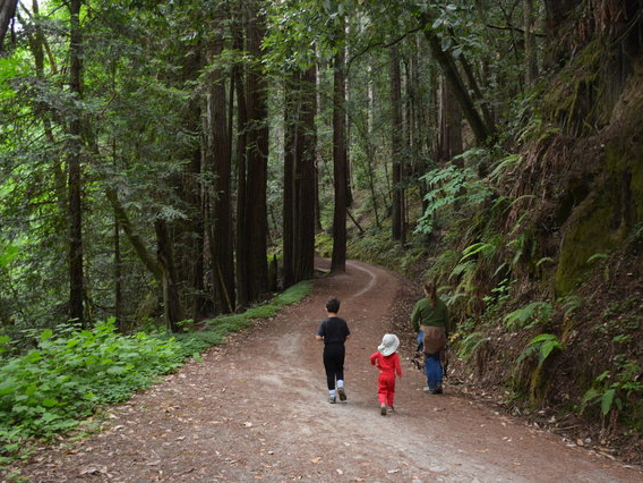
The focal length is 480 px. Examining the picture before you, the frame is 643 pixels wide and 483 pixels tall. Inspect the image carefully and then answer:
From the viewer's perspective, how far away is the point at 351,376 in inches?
359

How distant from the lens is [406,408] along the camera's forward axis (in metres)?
7.00

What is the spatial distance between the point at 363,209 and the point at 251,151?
21884 millimetres

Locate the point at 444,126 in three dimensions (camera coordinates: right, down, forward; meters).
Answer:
(6.75, -6.32, 26.64)

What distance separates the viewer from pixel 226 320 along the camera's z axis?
43.3 ft

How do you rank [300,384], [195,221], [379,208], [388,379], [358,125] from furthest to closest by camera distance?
[379,208] → [358,125] → [195,221] → [300,384] → [388,379]

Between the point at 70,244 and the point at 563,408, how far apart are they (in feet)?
34.9

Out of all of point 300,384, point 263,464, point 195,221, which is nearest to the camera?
point 263,464

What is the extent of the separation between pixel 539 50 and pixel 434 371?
12.9 metres

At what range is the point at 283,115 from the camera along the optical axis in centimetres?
1838

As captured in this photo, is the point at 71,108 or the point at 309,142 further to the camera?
the point at 309,142

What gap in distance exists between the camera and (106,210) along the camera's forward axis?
13.2 m

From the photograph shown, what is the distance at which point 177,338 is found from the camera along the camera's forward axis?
424 inches

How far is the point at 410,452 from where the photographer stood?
5.15 metres

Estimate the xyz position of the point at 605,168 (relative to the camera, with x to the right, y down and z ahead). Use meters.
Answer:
(4.77, -1.23, 8.16)

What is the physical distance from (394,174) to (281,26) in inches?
737

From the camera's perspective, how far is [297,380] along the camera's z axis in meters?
8.50

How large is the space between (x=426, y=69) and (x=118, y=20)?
1803 centimetres

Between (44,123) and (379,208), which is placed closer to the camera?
(44,123)

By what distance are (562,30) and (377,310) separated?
30.2 ft

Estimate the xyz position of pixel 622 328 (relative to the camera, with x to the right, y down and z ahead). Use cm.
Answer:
(394, 113, 636)

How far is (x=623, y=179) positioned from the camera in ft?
25.0
